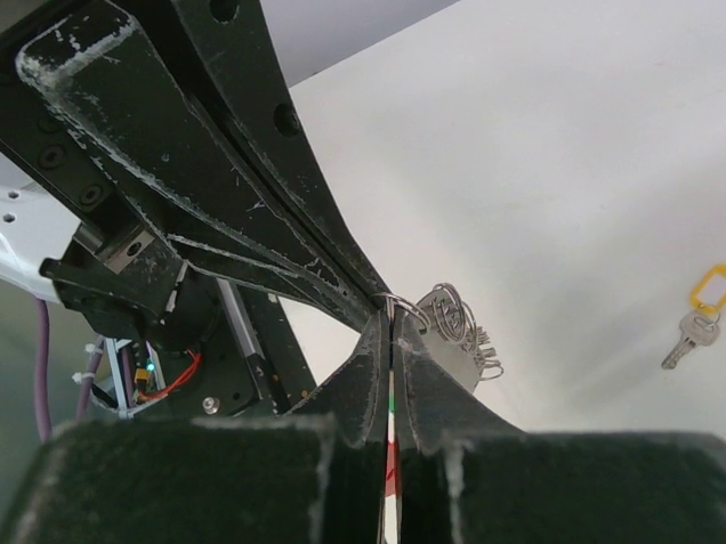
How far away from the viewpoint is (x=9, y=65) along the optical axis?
0.305 ft

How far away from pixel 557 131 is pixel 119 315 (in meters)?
0.415

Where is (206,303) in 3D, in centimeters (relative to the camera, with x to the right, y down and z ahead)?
(-13.6, 2.8, 43.8)

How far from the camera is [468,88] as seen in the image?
1.748ft

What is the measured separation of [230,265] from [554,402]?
0.910 ft

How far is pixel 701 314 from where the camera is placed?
35.5 centimetres

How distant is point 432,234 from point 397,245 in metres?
0.033

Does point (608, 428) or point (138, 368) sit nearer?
point (608, 428)

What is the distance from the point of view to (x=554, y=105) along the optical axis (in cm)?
49.1

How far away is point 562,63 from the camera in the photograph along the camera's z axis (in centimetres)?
51.7

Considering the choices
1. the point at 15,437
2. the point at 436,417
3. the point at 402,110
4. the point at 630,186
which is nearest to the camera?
the point at 436,417

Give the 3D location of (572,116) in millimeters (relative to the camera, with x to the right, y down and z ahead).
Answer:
(210, -156, 478)

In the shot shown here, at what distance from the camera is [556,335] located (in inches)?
14.87

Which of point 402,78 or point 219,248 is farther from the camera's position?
point 402,78

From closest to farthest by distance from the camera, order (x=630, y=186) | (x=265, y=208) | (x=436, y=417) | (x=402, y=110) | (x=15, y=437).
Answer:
(x=436, y=417)
(x=265, y=208)
(x=630, y=186)
(x=15, y=437)
(x=402, y=110)

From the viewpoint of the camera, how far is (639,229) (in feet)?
1.319

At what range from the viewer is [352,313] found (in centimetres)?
15.9

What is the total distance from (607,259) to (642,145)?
0.131 meters

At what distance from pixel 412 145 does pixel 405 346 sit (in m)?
0.426

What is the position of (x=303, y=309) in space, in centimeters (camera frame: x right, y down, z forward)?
(-5.3, 3.4, 45.1)

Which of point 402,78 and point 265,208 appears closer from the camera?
point 265,208

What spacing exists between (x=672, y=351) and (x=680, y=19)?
385 mm

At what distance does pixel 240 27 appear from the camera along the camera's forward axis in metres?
0.111
